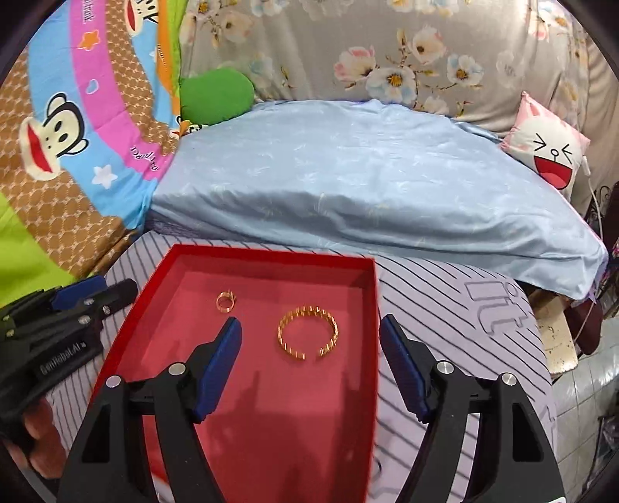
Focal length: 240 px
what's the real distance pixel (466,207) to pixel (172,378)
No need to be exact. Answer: From pixel (466,207) to pixel (172,378) it is 17 inches.
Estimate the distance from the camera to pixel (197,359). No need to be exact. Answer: Judging by eye, pixel (197,359) is 3 inches from the camera.
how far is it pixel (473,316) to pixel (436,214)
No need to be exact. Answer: The distance separating pixel (473,316) and pixel (436,214) is roughly 7 inches.
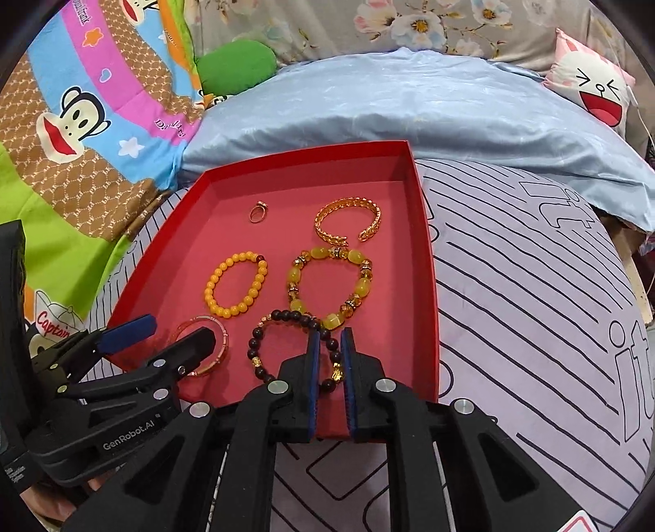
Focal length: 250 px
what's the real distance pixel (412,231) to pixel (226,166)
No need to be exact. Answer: From pixel (412,231) to pixel (226,166) it is 9 inches.
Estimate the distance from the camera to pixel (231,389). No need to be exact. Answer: Judging by eye, pixel (231,389) is 6 inches from the camera.
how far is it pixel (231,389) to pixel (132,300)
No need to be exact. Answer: The distance separating pixel (231,389) and pixel (132,300) is roughly 5 inches.
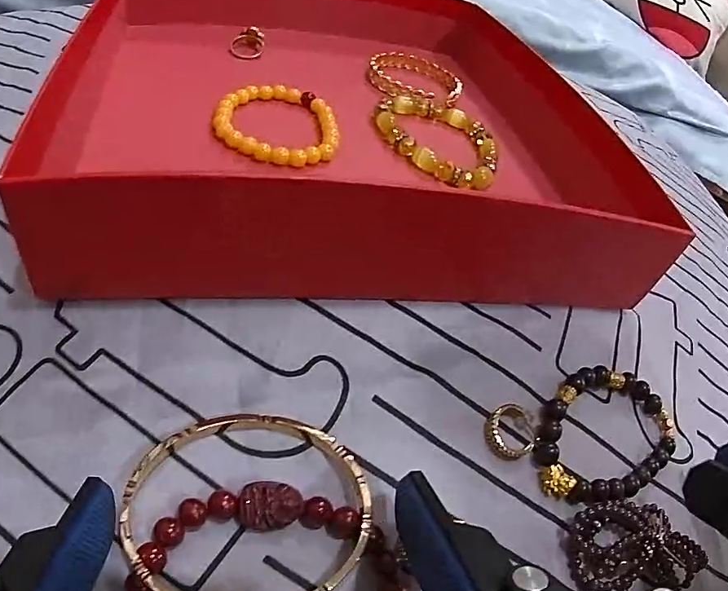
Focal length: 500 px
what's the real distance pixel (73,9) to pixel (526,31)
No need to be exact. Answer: From pixel (73,9) to pixel (526,31) it is 17 inches.
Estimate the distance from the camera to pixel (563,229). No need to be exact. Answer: Judging by eye, pixel (563,229) is 6 inches from the camera.
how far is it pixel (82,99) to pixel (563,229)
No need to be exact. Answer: The distance separating pixel (82,99) and pixel (563,229) is roughly 7 inches.
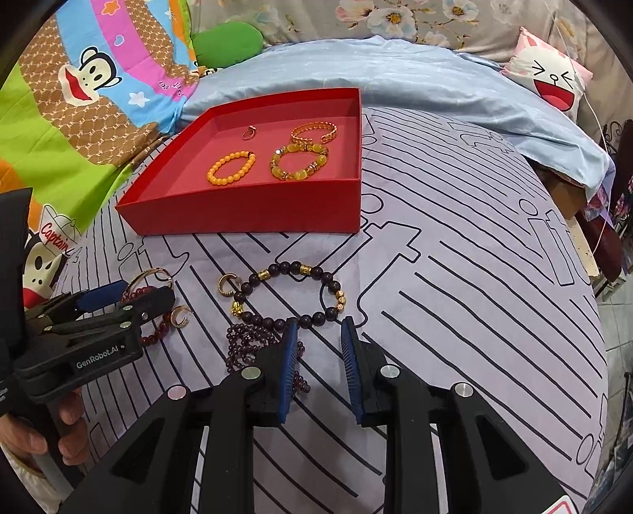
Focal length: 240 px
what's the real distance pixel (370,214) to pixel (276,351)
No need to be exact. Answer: From pixel (370,214) to pixel (276,351) it is 6 inches.
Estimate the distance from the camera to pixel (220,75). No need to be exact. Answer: Judging by eye, pixel (220,75) is 23 inches from the camera.
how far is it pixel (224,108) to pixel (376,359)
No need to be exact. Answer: The distance separating pixel (224,108) and pixel (376,359) is roughly 16 inches.
